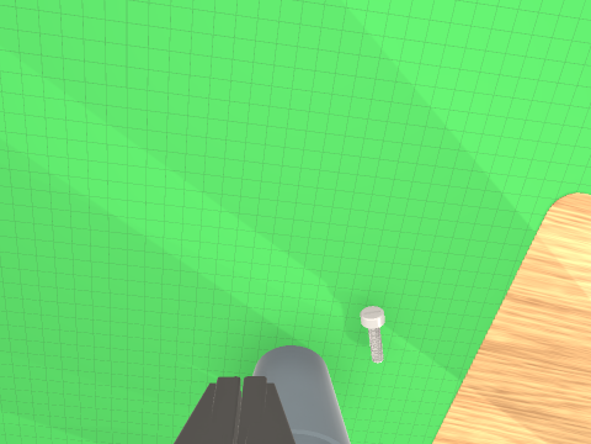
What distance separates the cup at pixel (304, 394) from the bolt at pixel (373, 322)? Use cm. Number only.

6.2

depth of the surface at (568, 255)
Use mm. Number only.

328

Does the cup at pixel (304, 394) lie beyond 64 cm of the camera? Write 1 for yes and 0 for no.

0

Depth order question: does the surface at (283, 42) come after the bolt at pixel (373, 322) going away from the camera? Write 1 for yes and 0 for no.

0

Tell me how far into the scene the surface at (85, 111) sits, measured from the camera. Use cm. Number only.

28.7

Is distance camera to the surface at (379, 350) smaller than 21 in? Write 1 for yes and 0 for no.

1

